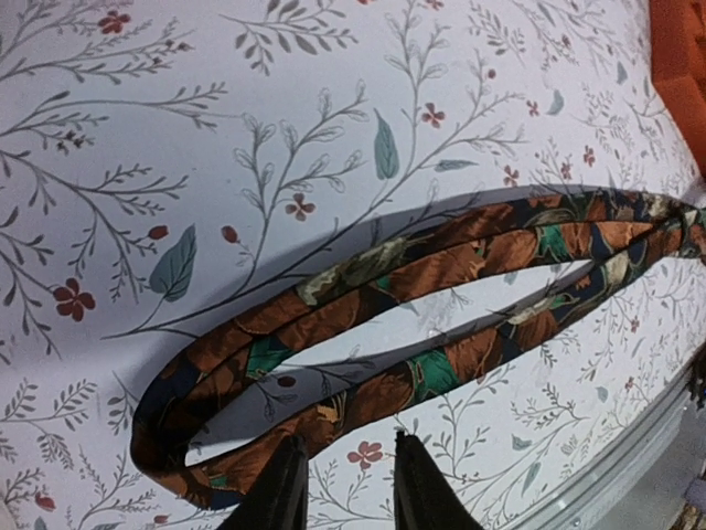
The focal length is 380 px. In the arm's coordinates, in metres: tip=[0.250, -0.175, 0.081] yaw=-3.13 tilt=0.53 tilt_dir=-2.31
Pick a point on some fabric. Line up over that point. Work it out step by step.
Fabric: pixel (623, 231)
Where the gripper would land: (287, 363)
Error right in the picture: about 0.266 m
Error up in the picture: about 0.063 m
Picture right, in the arm's axes = (cos(yaw), sin(yaw)) = (cos(-3.13), sin(-3.13)) = (-1.000, -0.012)
Picture up, in the arm's axes = (-sin(yaw), cos(yaw)) = (0.012, -1.000)
Move = error right * picture right + error up * picture up = 0.266 * (-1.000, -0.012) + 0.063 * (0.012, -1.000) = (-0.265, -0.066) m
New position = tip + move = (0.250, -0.175) + (-0.265, -0.066) = (-0.015, -0.241) m
Length of the move = sqrt((-0.265)^2 + (-0.066)^2) = 0.273 m
Already lined up (within 0.02 m)? 0.273 >= 0.02, so no
